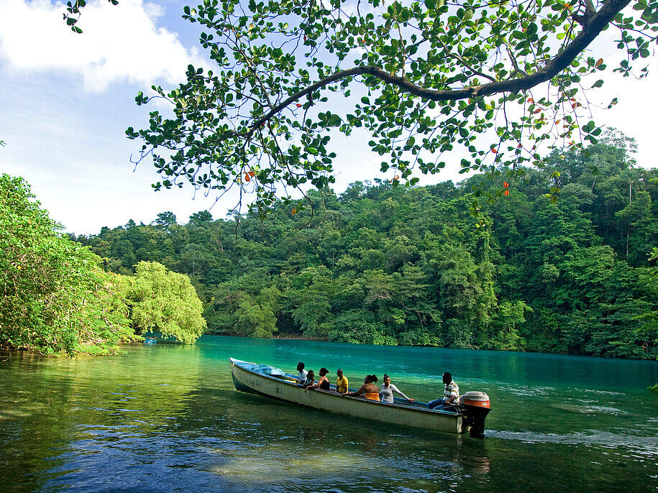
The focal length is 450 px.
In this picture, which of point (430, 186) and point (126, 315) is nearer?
point (126, 315)

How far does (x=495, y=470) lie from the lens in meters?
8.14

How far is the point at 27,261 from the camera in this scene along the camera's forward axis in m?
12.5

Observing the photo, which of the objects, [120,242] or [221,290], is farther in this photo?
[120,242]

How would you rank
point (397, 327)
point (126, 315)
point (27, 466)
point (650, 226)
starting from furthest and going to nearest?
point (397, 327), point (650, 226), point (126, 315), point (27, 466)

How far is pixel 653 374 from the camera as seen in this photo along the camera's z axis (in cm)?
2774

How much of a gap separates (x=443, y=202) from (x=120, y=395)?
56422 millimetres

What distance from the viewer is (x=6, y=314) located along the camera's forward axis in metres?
12.8

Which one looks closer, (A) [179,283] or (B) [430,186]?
(A) [179,283]

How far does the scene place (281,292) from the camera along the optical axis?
2498 inches

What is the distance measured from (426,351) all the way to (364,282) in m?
14.6

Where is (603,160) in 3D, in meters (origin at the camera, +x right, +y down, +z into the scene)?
(33.53, -10.49, 57.25)

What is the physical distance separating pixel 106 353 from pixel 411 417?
2127 cm

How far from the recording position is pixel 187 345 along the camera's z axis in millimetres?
38206

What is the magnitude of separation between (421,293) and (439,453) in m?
45.1

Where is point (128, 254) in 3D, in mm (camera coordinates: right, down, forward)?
(-32442, 1348, 70857)

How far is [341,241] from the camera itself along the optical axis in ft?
224

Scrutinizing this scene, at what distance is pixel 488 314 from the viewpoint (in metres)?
51.7

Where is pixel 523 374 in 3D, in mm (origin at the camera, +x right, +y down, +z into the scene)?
(10790, 7174, 25647)

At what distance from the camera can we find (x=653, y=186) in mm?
50434

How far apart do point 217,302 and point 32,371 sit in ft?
151

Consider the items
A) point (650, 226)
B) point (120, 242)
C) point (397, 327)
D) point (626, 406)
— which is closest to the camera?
point (626, 406)

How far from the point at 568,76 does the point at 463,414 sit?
24.3 ft
